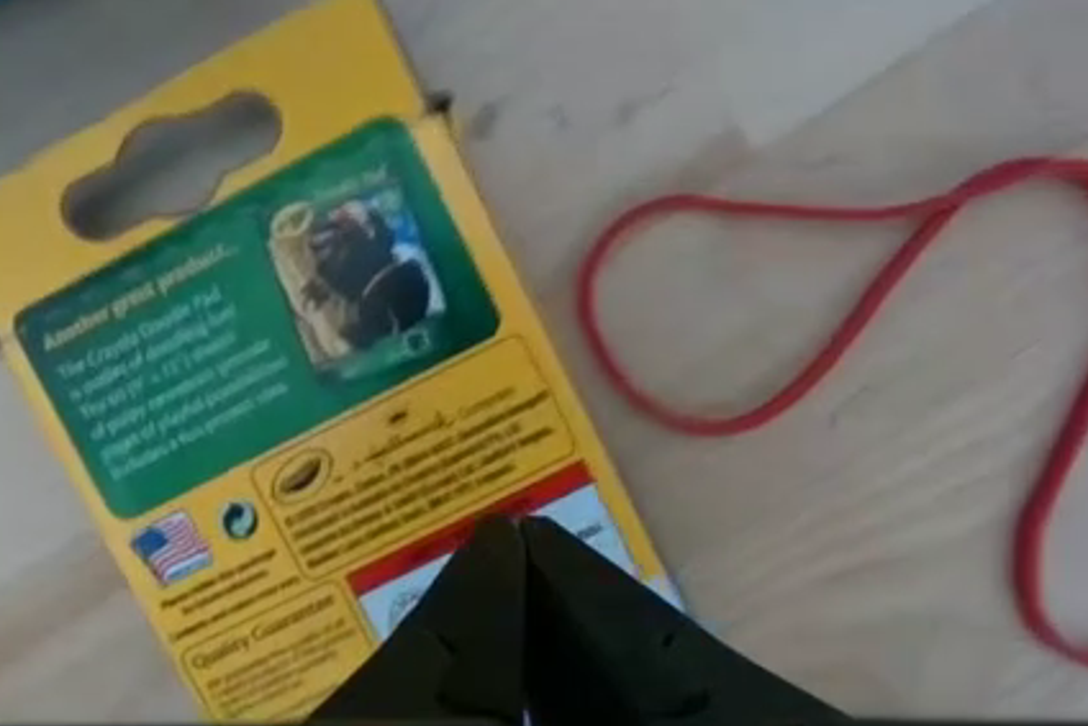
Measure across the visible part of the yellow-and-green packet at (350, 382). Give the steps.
Real size ~ 6.7 cm
Opposite edges: (99, 524), (522, 286)
Size in pixels = sqrt((522 - 99)**2 + (524 - 286)**2) = 485 px
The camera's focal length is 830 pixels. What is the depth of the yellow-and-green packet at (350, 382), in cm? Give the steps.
Depth = focal length * real size / size in pixels = 830 * 6.7 / 485 = 11.5 cm
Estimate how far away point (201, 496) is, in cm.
11.5
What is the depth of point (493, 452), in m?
0.113
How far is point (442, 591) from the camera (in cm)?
8.1
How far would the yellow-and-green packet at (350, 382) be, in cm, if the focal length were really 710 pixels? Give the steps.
Depth = focal length * real size / size in pixels = 710 * 6.7 / 485 = 9.8 cm
